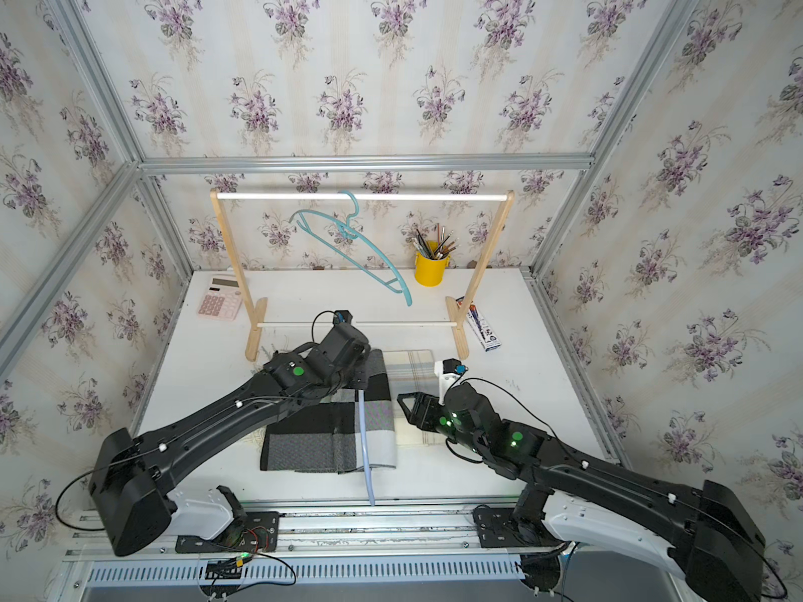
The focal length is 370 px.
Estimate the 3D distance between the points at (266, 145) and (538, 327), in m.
0.928
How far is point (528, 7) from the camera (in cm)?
74.9
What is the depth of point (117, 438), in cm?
42.3
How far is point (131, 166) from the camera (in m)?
0.923
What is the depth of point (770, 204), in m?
0.608
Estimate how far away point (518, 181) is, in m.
1.042
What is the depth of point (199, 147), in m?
0.957
